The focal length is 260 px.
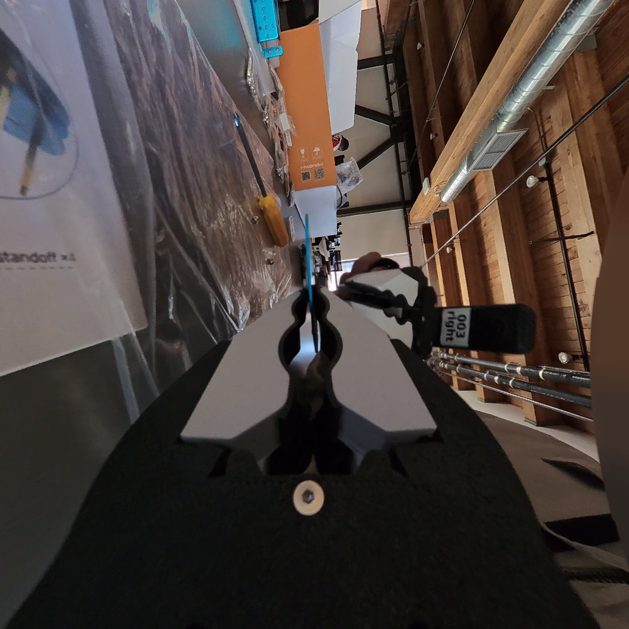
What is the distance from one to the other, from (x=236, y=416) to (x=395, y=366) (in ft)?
0.164

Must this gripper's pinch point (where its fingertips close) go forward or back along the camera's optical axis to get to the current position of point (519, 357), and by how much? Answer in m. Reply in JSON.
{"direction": "forward", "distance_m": 3.397}

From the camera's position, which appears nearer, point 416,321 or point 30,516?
point 30,516

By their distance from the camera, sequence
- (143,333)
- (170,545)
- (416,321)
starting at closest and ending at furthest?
(170,545), (143,333), (416,321)

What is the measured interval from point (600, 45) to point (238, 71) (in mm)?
4112

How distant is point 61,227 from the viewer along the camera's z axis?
0.065m

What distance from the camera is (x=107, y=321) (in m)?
0.075

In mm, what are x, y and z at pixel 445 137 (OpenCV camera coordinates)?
(2477, -3336, 4981)

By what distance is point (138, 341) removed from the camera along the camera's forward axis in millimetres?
86

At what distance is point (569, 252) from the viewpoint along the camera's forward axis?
2.947 metres

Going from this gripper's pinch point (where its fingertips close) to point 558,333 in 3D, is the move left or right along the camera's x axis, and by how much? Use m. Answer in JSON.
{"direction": "right", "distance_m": 2.957}

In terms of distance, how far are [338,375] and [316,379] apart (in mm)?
208

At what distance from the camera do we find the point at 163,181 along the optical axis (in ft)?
0.353

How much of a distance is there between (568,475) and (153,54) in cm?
42.7

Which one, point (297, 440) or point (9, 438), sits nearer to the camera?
point (9, 438)

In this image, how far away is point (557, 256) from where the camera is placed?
3.117 metres

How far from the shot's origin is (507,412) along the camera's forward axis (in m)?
3.911

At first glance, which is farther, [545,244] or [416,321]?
[545,244]

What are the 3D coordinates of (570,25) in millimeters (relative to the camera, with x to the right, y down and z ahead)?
(1955, -2208, 2013)

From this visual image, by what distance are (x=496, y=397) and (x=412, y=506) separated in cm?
549.2

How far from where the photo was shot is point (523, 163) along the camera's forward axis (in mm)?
3473

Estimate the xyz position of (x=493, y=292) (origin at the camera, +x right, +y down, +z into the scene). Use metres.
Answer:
(3.023, -0.378, 4.448)

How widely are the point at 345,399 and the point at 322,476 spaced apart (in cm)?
2.3

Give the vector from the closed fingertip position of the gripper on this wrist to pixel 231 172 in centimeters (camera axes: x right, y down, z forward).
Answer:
(-6.0, -8.8, 3.7)

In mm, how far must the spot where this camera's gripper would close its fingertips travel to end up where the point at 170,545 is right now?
123

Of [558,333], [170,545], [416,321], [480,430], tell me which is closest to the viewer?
[170,545]

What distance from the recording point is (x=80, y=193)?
0.232 feet
